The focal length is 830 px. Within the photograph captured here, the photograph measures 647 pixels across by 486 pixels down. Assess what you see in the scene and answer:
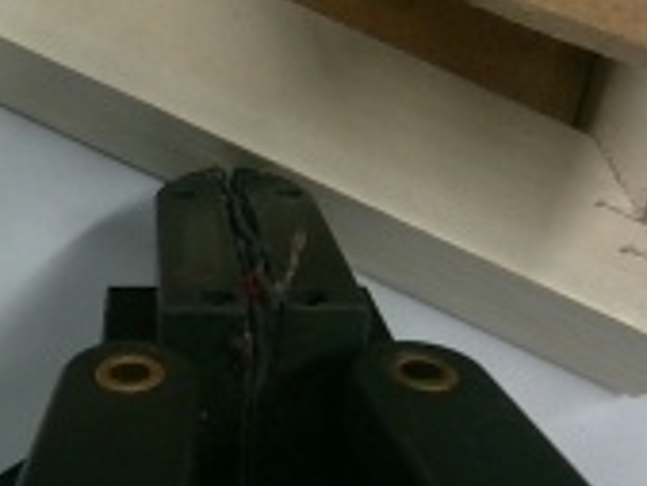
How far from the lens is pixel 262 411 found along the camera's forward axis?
8.1 cm

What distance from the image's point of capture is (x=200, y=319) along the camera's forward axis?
0.078 metres

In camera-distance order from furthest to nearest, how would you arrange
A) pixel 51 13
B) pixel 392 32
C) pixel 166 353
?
1. pixel 392 32
2. pixel 51 13
3. pixel 166 353

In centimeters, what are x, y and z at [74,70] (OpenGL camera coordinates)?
(-3.8, 2.6, -12.2)

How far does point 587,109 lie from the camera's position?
15.6 cm

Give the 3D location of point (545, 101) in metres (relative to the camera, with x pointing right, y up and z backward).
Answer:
(0.038, 0.026, -0.159)

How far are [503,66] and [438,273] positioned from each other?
44mm

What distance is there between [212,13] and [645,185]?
0.075 metres

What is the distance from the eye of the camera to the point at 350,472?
0.272 ft

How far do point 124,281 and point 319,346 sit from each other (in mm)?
60

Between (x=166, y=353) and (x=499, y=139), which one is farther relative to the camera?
(x=499, y=139)

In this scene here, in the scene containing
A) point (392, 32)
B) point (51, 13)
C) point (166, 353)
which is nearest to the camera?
point (166, 353)

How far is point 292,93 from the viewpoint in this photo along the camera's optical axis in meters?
0.132

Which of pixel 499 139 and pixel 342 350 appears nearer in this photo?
pixel 342 350

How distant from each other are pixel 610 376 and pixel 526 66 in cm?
5.6

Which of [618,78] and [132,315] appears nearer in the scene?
[132,315]

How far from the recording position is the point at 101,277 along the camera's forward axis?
131 mm

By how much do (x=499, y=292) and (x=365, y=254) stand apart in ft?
0.070

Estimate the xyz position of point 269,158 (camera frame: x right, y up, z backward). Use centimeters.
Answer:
(-0.8, 1.3, -12.4)

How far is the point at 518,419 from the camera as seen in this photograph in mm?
72

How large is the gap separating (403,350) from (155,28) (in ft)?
0.241

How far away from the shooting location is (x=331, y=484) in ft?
0.278

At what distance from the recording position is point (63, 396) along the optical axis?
0.224 ft
